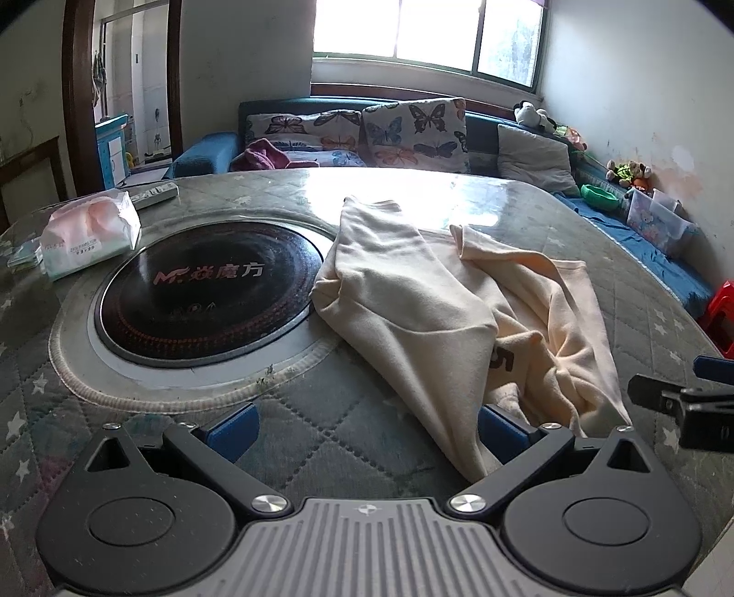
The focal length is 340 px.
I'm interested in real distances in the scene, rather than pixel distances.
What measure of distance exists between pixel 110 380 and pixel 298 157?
1.48 m

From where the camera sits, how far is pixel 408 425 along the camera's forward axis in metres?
0.20

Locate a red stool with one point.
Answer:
(722,316)

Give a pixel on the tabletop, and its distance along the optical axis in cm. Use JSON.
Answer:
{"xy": [320, 441], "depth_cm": 18.5}

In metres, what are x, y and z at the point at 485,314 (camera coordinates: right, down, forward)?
(0.080, -0.007, 0.223)

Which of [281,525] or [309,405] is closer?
[281,525]

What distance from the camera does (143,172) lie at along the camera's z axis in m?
2.80

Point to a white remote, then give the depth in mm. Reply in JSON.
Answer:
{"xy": [153, 193], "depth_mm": 419}

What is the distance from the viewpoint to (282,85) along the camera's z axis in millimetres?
1562

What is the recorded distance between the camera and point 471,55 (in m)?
2.16

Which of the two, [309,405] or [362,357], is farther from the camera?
[362,357]

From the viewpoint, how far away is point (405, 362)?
0.22m

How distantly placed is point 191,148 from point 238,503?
1604 mm

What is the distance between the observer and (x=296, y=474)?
0.552 ft

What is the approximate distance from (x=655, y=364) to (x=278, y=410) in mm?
345

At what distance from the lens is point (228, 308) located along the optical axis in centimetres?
26.7

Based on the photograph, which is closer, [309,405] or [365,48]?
[309,405]

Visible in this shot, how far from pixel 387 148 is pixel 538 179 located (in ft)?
3.21

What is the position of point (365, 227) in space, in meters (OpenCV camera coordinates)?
(-0.002, -0.106, 0.366)

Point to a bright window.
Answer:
(426, 32)

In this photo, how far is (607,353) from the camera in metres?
0.23
